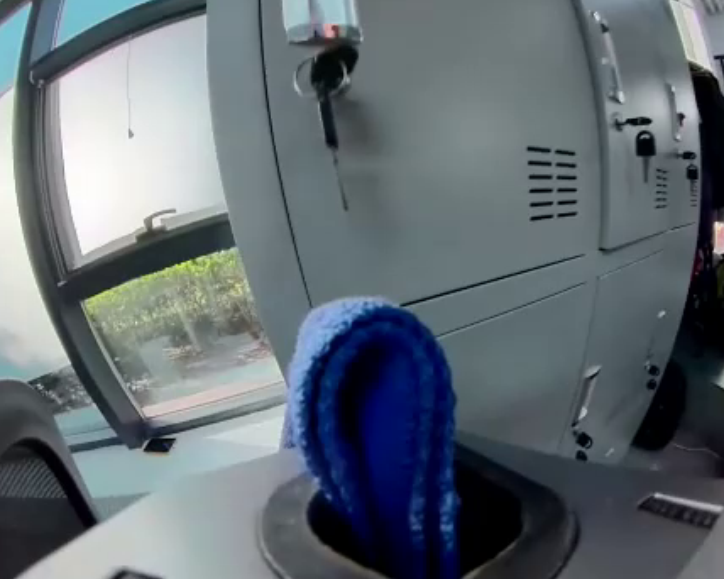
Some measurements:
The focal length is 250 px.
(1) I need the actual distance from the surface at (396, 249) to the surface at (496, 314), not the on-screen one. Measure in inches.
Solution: approx 4.0 inches
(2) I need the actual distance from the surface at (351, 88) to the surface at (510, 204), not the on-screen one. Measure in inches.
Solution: approx 5.2 inches
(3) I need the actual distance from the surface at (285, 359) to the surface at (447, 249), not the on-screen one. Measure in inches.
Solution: approx 4.9 inches
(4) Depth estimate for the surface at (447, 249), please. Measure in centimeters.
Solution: I'd estimate 16.2 centimeters.
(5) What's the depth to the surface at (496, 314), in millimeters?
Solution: 184 millimeters from the camera.
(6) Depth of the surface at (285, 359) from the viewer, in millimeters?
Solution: I'd say 153 millimeters.
